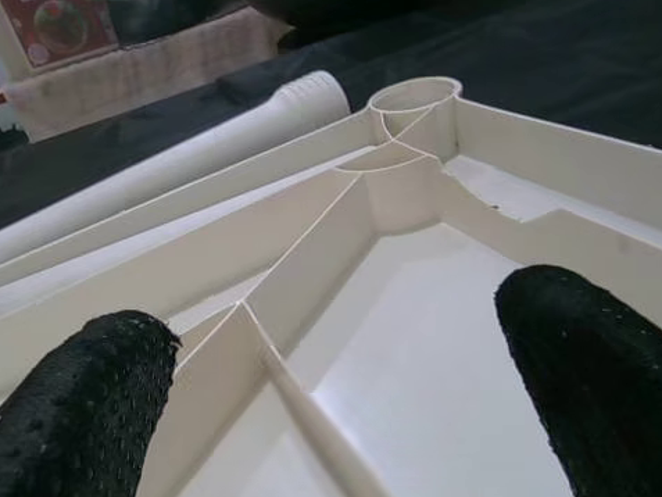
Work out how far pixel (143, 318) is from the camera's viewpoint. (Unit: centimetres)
Somewhere near 9.4 cm.
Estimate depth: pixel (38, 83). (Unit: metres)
Estimated at 0.917 m.
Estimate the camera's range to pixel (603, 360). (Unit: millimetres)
Around 74 mm.
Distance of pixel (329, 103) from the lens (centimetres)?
36.2 cm, roughly.
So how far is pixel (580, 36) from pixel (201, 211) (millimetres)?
Roughly 319 mm.
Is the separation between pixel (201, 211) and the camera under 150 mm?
Nope.
